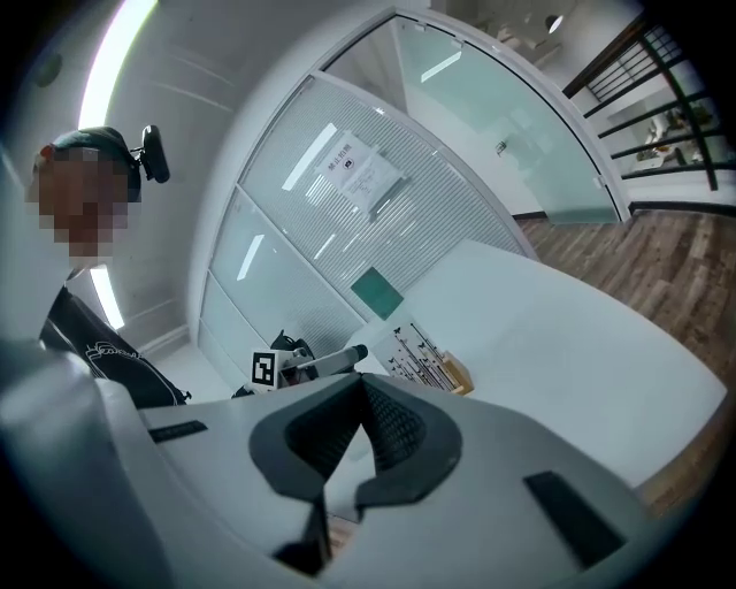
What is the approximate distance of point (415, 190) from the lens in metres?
0.90

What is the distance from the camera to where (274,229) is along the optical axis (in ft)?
4.04

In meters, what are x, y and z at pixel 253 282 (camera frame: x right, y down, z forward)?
(-1.059, -0.077, 1.480)

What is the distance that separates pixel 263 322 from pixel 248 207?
109.7cm

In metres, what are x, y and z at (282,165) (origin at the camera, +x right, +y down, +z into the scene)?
(-0.617, -0.930, 1.053)

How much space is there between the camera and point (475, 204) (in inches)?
32.38

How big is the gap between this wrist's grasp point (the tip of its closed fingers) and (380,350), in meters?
0.16

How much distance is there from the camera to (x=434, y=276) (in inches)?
32.40

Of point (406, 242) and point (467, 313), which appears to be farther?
point (406, 242)

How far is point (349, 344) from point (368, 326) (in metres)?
0.18

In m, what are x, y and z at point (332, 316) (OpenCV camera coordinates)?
(-0.255, 0.205, 1.330)

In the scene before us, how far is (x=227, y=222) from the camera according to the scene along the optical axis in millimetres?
1376

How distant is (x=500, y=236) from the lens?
829 mm

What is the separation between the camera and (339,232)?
1102 millimetres

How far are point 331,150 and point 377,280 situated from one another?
0.88m

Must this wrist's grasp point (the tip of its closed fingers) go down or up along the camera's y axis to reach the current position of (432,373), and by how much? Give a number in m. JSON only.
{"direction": "down", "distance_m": 0.067}

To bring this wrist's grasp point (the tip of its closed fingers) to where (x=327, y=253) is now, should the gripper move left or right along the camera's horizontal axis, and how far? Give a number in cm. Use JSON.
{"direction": "left", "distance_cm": 26.0}

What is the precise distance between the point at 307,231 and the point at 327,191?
0.31 metres

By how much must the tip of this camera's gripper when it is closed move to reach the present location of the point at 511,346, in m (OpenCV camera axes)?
(0.226, 0.032, 0.104)

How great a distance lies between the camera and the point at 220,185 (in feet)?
4.21

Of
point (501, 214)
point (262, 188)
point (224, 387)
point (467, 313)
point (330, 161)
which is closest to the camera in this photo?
point (467, 313)

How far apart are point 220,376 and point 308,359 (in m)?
3.89

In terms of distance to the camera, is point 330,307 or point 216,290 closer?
point 330,307

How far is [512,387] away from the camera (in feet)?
0.53

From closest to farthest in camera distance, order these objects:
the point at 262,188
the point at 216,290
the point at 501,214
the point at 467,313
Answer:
the point at 467,313
the point at 501,214
the point at 262,188
the point at 216,290

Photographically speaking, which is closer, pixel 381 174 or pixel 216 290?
pixel 381 174

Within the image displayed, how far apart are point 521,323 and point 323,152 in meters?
1.31
